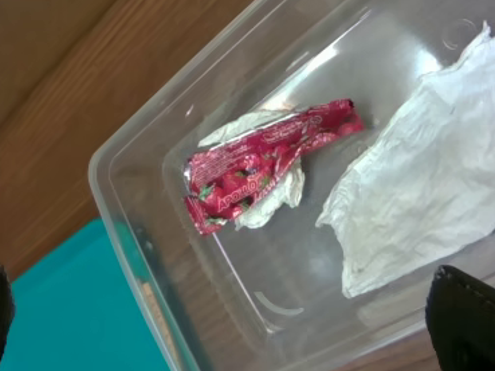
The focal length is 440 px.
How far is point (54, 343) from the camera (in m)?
0.470
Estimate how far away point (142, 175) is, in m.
0.422
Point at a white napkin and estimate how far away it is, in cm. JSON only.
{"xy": [494, 118], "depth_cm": 26.2}
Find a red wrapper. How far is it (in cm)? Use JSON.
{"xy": [235, 171], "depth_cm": 31.5}
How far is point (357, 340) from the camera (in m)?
0.304
